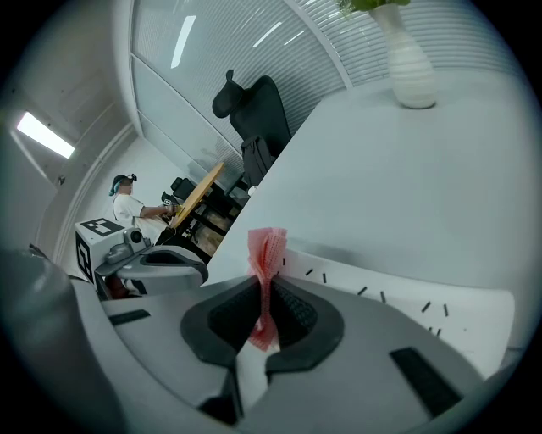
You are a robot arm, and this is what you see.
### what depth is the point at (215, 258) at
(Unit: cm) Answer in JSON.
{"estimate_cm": 25.8}

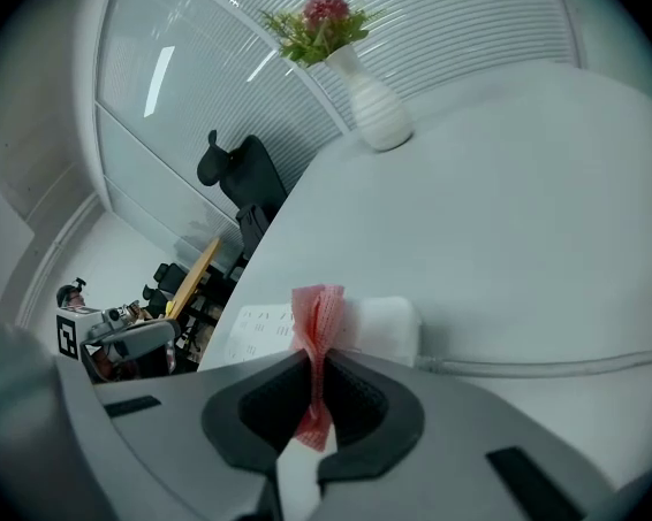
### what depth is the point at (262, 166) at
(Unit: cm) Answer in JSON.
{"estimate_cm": 70.5}

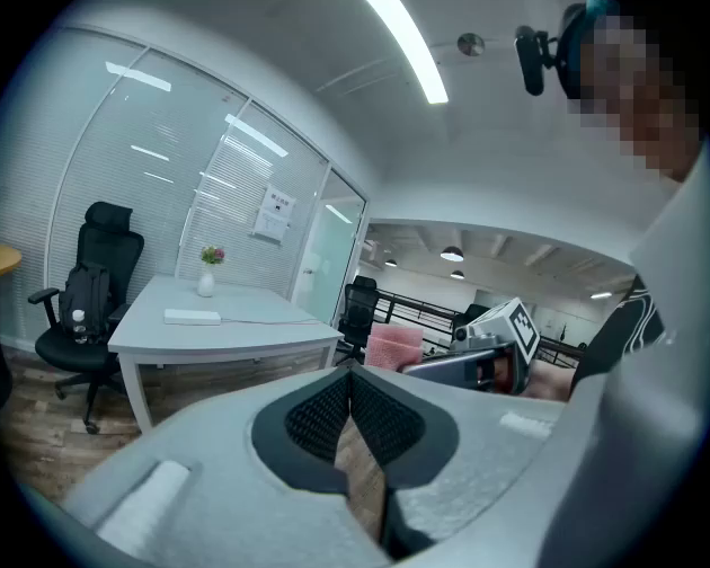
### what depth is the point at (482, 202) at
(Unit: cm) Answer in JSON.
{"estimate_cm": 190.3}

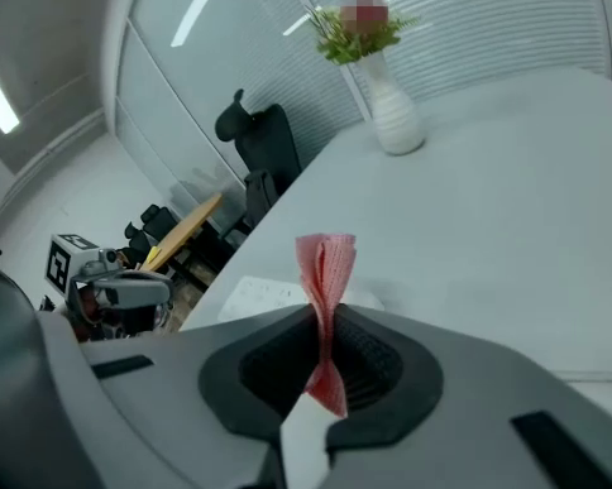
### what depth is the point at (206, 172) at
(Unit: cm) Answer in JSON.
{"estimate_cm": 159.1}

